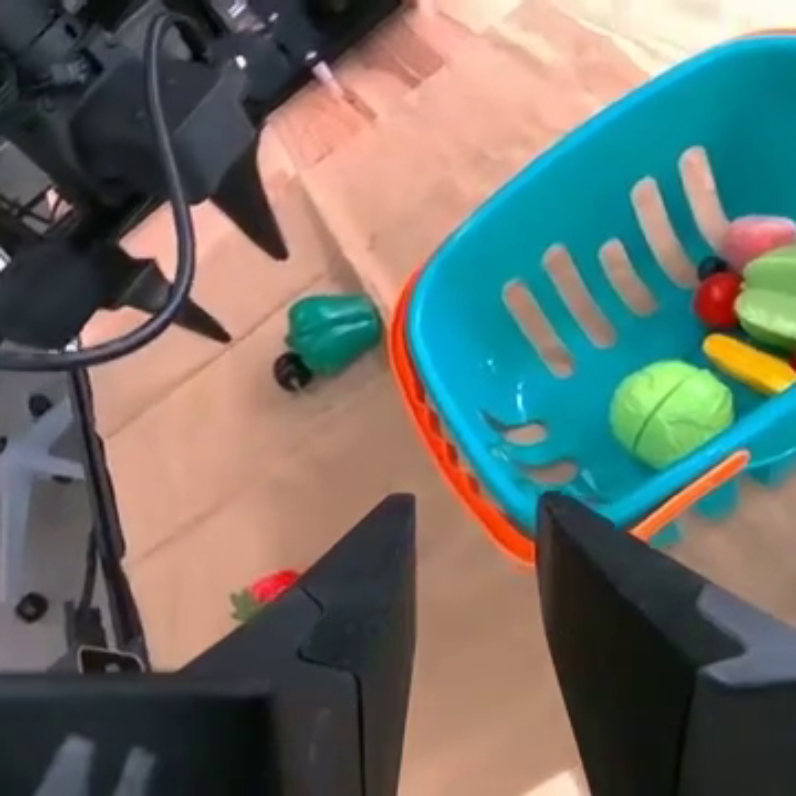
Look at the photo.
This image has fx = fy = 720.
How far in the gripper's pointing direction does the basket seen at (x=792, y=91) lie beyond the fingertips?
about 24.7 cm
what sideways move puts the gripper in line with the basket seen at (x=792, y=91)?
15.4 cm right
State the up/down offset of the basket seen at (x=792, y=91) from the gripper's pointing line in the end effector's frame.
7.1 cm up
